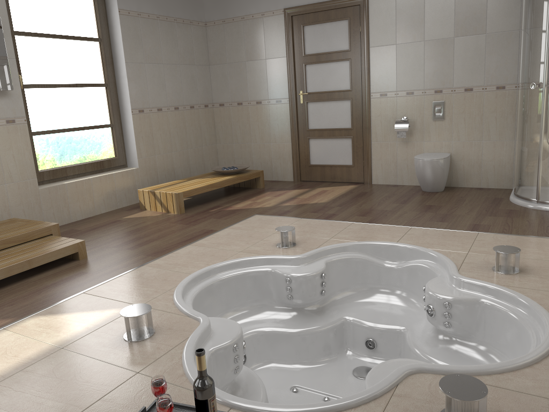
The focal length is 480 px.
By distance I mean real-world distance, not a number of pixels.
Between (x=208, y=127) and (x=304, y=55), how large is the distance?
1681 millimetres

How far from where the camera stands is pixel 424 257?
10.6 feet

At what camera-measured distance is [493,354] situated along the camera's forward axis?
256 centimetres

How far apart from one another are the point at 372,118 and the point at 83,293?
382cm

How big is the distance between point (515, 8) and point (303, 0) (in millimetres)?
2311

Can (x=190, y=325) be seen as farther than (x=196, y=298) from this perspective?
No

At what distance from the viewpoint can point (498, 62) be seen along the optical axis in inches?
188

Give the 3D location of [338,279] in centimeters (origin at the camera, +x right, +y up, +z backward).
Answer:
(46, -53, -343)

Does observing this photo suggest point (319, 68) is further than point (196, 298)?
Yes

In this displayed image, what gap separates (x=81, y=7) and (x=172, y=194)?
7.16ft

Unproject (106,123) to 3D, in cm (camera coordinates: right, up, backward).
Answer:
(-188, 93, -532)

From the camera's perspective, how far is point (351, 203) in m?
4.82

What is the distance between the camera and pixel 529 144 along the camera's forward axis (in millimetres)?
4145

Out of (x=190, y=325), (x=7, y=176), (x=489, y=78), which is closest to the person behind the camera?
(x=190, y=325)

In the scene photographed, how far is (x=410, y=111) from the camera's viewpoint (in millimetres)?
5304

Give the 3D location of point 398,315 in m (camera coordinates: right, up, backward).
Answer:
(0.83, -0.74, -3.21)

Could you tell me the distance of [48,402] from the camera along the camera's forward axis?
6.05 ft

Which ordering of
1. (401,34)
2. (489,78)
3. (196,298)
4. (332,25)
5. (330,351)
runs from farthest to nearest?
(332,25) > (401,34) > (489,78) > (330,351) > (196,298)

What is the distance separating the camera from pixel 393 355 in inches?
121

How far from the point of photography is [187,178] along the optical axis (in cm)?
564

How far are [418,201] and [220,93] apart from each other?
10.6ft

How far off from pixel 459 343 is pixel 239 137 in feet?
14.6
